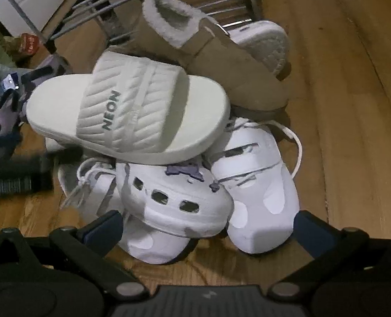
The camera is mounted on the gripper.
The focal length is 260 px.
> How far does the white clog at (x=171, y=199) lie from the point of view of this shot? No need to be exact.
The camera is 26 cm from the white clog at (x=171, y=199).
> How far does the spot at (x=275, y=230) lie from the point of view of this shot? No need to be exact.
The camera is 27 cm from the spot at (x=275, y=230).
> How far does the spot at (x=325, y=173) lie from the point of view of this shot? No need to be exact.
The camera is 31 cm from the spot at (x=325, y=173).
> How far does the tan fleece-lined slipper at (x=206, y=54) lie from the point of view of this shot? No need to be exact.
The camera is 29 cm from the tan fleece-lined slipper at (x=206, y=54).
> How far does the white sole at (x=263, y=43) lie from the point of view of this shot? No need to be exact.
The camera is 37 cm from the white sole at (x=263, y=43).
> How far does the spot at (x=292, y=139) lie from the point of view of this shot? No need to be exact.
The camera is 36 cm from the spot at (x=292, y=139).
